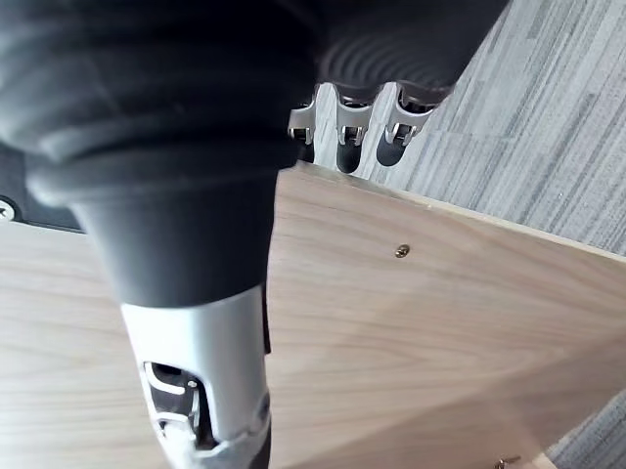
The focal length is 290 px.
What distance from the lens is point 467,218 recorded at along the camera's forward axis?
0.17m

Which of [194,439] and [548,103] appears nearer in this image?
[194,439]

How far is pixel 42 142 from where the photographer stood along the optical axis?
0.05 metres

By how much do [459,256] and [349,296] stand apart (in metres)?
0.07

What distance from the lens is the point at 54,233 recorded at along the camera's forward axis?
0.12m

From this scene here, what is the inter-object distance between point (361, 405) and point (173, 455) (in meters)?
0.22

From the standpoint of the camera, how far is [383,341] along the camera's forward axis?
0.696 ft

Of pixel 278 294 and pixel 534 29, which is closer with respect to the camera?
pixel 278 294

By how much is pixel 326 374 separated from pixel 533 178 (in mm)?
730

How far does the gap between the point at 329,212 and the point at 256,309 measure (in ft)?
0.33

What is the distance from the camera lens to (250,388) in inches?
2.68

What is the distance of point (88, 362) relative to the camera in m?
0.18

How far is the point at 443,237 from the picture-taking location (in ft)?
0.57

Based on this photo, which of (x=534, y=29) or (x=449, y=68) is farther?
(x=534, y=29)

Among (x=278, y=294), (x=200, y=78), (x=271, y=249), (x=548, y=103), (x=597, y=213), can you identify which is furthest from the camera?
(x=548, y=103)

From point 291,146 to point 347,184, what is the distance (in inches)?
3.73

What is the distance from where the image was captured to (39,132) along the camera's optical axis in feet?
0.15

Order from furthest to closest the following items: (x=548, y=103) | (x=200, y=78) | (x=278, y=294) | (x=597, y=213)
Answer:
1. (x=548, y=103)
2. (x=597, y=213)
3. (x=278, y=294)
4. (x=200, y=78)

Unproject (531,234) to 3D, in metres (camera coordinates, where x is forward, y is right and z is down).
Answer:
(0.186, 0.145, -0.007)

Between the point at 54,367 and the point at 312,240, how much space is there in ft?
0.58

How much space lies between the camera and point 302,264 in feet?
0.56

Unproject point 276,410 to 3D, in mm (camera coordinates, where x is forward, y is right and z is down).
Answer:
(230, -22, 130)

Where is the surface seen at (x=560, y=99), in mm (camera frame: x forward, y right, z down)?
(630, 562, -322)
